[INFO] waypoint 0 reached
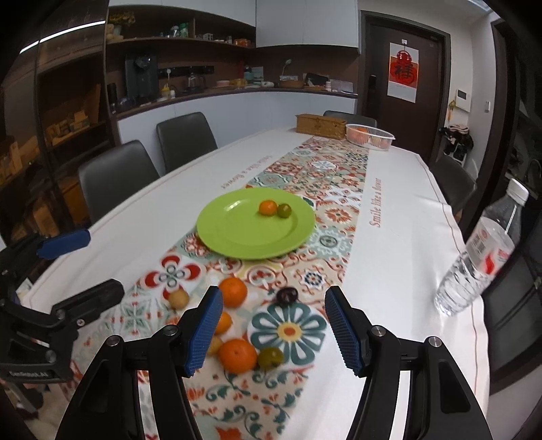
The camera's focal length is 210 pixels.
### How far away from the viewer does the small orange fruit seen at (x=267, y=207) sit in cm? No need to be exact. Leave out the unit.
40

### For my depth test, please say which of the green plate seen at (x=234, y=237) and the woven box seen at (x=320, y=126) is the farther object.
woven box

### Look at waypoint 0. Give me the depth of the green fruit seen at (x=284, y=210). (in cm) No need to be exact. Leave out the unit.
39

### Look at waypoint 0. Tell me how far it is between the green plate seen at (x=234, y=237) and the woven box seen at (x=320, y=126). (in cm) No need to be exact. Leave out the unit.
86

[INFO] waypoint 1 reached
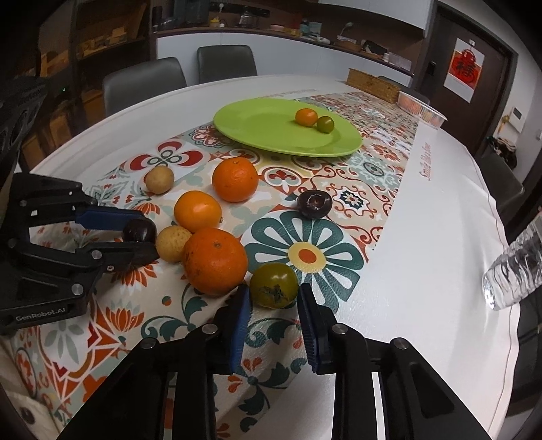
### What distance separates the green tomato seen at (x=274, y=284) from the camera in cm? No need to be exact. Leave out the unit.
11

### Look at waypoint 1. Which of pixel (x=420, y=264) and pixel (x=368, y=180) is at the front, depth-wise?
pixel (x=420, y=264)

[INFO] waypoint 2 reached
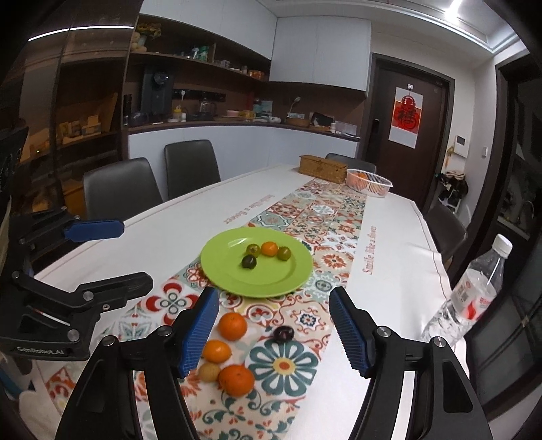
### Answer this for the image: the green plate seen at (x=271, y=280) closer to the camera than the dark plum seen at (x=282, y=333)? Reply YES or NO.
NO

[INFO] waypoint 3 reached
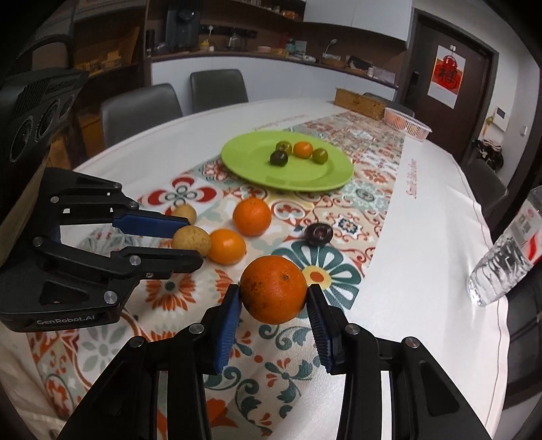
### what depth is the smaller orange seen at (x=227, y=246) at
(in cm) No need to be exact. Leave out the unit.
18

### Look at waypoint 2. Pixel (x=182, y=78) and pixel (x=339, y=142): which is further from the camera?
pixel (x=339, y=142)

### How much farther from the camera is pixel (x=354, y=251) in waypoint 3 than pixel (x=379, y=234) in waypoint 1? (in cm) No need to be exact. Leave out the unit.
4

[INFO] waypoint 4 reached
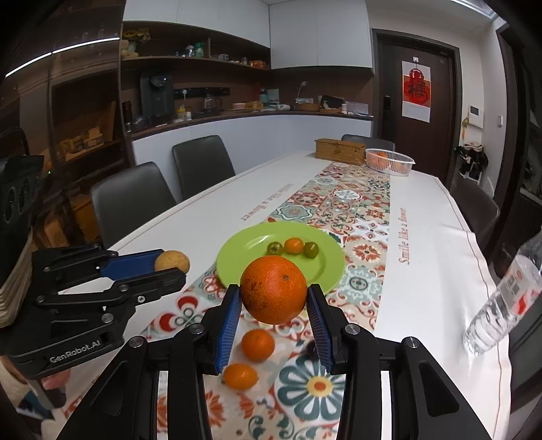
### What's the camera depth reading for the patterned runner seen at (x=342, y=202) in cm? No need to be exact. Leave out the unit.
57

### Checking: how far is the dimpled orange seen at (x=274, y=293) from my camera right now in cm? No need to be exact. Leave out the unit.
10

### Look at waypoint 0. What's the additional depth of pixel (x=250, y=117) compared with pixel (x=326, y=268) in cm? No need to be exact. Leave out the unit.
138

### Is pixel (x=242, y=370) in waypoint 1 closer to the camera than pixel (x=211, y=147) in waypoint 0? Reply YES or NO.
YES

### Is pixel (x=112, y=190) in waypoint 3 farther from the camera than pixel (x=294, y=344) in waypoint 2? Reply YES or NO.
NO

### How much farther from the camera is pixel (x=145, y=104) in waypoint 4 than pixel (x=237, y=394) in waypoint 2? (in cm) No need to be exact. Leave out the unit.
83

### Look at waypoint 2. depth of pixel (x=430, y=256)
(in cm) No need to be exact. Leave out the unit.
51

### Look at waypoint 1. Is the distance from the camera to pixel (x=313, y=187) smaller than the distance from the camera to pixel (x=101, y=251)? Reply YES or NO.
NO

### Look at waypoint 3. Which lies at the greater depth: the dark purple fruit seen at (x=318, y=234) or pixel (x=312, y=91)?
pixel (x=312, y=91)

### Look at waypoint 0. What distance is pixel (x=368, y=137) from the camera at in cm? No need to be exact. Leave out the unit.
83

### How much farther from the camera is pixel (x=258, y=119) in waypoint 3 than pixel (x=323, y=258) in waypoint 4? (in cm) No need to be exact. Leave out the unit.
17

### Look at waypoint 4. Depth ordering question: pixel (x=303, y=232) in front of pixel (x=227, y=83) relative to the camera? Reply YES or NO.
YES

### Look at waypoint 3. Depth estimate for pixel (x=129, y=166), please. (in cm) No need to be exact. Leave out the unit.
31

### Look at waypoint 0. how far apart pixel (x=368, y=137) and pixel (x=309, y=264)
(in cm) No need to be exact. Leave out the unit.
80

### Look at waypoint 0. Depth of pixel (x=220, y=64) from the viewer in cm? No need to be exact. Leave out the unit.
157

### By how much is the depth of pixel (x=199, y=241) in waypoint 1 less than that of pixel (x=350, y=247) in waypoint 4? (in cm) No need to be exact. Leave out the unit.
29

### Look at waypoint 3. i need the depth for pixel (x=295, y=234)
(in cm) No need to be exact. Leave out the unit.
23

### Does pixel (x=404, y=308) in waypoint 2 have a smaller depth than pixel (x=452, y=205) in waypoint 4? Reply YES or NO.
YES

